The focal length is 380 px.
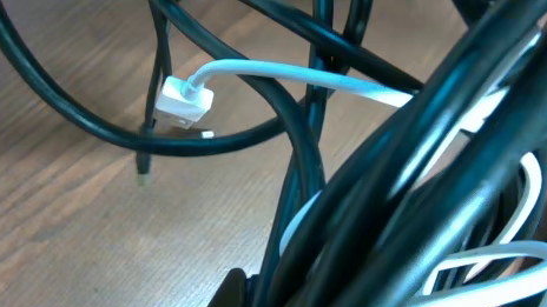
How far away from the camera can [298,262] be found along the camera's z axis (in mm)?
78

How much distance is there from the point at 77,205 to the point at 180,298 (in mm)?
113

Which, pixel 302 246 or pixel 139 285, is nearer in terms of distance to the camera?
pixel 302 246

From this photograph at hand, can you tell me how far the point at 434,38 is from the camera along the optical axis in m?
0.432

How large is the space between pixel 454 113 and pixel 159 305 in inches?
11.95

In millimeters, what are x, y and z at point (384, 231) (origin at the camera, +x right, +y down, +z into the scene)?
(18, 13, 63)

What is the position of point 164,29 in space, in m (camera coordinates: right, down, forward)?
(-0.094, -0.107, 0.331)

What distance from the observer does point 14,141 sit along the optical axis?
0.303m

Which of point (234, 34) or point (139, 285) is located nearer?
point (139, 285)

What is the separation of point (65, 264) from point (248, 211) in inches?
5.92

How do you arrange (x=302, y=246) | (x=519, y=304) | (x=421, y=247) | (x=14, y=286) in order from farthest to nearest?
(x=519, y=304)
(x=14, y=286)
(x=302, y=246)
(x=421, y=247)

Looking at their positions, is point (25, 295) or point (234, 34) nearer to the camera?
point (25, 295)

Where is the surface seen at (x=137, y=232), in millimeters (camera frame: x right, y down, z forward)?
(-112, 65, 314)

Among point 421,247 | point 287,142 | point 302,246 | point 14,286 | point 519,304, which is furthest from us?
point 519,304

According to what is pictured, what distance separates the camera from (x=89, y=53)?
1.087ft

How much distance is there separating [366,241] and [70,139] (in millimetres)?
311

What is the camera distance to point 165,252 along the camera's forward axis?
1.038ft

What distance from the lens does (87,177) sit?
31.2 cm

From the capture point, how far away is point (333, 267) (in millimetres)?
64

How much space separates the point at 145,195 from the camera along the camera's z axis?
0.321m

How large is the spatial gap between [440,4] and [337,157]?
0.232 m

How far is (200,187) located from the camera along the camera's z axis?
1.097 ft

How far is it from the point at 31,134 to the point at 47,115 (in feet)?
0.064
